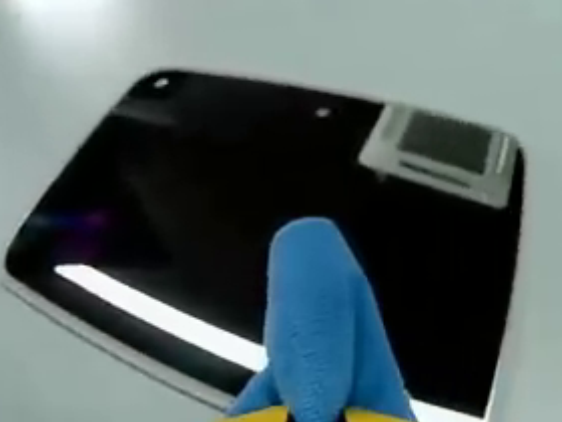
Estimate the real-world distance between point (470, 163) and point (538, 77). (Unit: millimeters) Number only.
107
Estimate the real-world distance between point (536, 404) and point (342, 31). (Unit: millimeters) Number only.
249
Estimate the real-world distance between point (396, 109) and point (548, 262). (Unit: millimeters) Number only.
107
